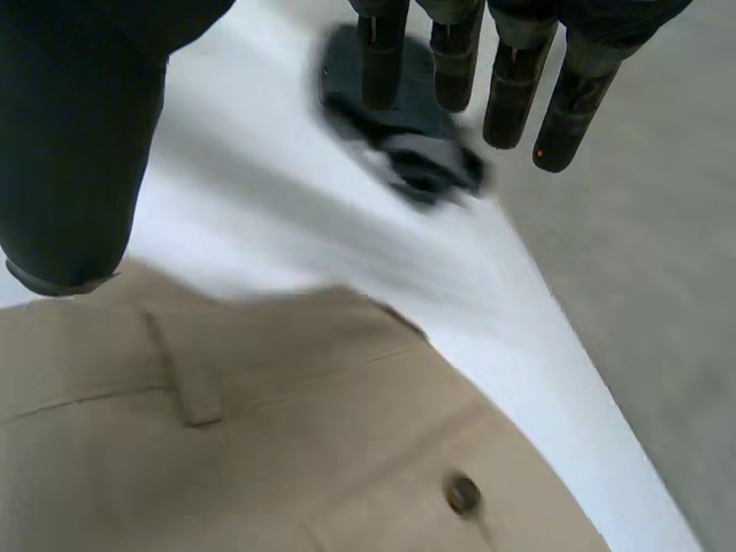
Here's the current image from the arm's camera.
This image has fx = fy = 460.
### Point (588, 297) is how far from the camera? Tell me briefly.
Looks like 66.8 cm.

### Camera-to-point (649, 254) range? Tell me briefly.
62.0 cm from the camera.

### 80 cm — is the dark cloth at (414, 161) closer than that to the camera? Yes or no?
Yes

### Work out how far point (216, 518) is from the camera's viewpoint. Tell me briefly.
It's roughly 18.5 cm from the lens.

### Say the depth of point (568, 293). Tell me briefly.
I'd say 69.1 cm.

